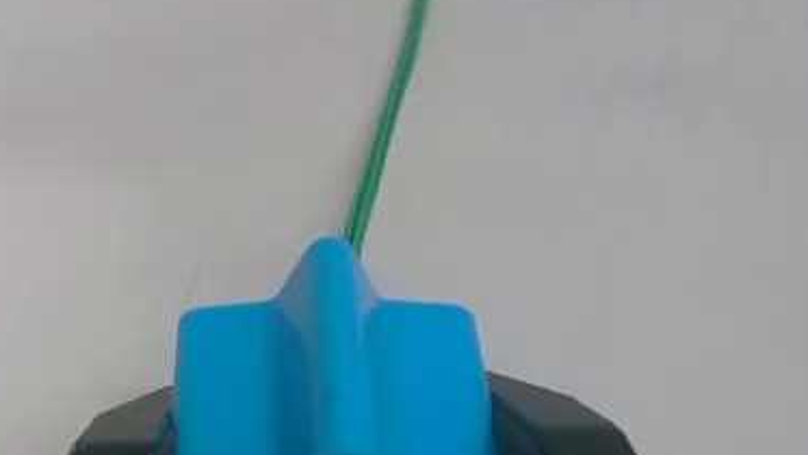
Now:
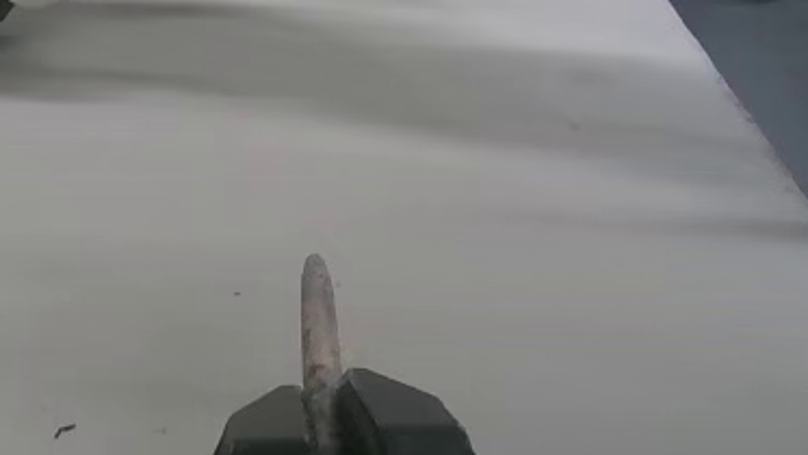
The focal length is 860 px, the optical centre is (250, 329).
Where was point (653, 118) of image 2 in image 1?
out of view
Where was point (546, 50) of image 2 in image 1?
out of view
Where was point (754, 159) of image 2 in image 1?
out of view
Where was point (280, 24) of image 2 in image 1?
out of view
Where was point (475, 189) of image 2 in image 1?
out of view
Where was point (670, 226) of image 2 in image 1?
out of view
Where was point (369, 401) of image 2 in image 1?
on the gripper
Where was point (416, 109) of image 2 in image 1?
out of view
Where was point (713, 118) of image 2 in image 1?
out of view
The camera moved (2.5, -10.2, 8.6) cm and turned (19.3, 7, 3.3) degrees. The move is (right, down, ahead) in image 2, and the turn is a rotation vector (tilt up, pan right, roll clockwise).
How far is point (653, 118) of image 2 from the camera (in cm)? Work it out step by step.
Match in image 1: out of view, so can't triangulate
Estimated depth ~ 23.6 cm
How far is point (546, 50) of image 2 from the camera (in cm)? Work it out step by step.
Match in image 1: out of view, so can't triangulate
Estimated depth ~ 26.2 cm
